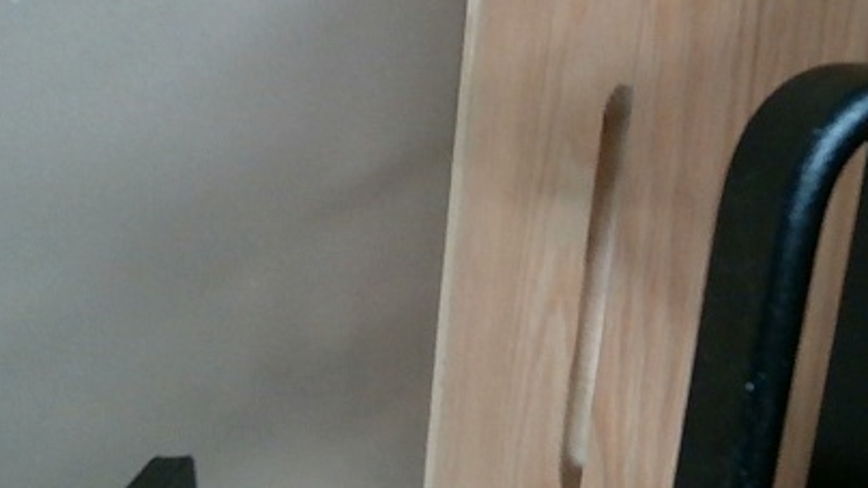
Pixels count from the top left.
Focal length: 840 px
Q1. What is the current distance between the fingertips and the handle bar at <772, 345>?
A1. Distance is 8.5cm.

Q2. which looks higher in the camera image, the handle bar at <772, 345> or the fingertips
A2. The handle bar at <772, 345> is higher in the camera image.

